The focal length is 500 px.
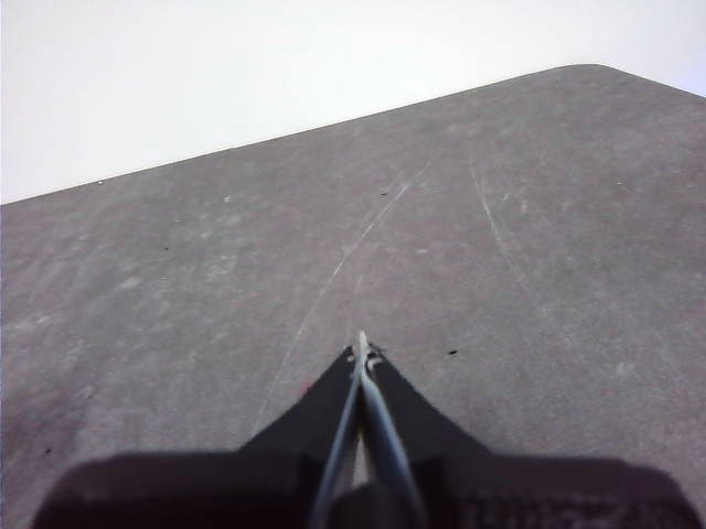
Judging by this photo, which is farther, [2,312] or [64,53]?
[64,53]

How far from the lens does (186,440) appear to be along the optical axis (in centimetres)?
28.1

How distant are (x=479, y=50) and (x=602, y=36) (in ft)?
0.608

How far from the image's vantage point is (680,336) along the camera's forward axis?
27.6 centimetres

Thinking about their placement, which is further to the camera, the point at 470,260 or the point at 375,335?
the point at 470,260

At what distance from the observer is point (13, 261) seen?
0.538 meters

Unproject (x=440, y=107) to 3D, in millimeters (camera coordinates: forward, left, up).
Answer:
(704, -111, 220)

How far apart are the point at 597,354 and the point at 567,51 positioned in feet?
1.986

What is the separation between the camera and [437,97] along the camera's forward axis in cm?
74.5

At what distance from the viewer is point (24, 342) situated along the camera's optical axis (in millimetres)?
399

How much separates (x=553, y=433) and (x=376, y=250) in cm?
21.1

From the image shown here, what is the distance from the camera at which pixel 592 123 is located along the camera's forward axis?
545 mm

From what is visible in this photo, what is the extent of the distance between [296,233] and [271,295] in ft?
0.322

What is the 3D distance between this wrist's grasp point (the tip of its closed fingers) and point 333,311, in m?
0.222

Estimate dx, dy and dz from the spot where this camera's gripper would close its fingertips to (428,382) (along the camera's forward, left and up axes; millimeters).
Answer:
(149, -38, -43)

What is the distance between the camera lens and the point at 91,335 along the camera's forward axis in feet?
1.275

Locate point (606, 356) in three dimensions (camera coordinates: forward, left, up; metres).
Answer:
(0.275, -0.134, -0.052)

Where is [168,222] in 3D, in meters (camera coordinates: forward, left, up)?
(0.549, 0.213, 0.045)

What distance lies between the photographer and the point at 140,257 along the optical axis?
19.25 inches

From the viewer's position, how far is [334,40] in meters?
0.679

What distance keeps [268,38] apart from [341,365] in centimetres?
64.9

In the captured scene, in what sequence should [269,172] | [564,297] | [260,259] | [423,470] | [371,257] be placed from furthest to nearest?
1. [269,172]
2. [260,259]
3. [371,257]
4. [564,297]
5. [423,470]

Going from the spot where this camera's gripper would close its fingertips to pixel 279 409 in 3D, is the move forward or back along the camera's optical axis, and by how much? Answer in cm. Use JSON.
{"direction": "forward", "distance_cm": 15.3}

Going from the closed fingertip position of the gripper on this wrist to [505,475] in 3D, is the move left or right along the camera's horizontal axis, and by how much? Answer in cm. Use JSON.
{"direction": "right", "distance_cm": 1.6}

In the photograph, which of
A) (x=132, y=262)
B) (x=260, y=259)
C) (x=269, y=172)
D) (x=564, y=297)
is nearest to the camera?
(x=564, y=297)

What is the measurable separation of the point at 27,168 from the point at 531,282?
0.710 meters

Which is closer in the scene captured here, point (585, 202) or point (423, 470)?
point (423, 470)
